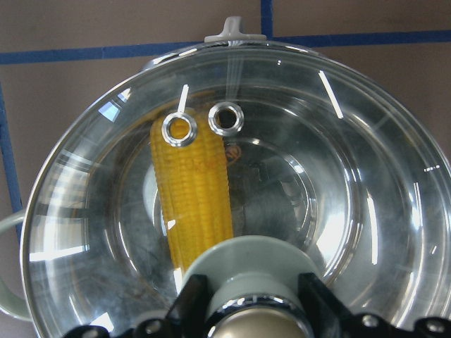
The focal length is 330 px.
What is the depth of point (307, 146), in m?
0.242
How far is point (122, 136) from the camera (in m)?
0.181
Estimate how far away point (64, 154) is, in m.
0.163
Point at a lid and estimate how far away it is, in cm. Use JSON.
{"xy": [352, 177], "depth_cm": 24.0}
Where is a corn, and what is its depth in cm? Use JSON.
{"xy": [197, 204], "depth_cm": 21.0}
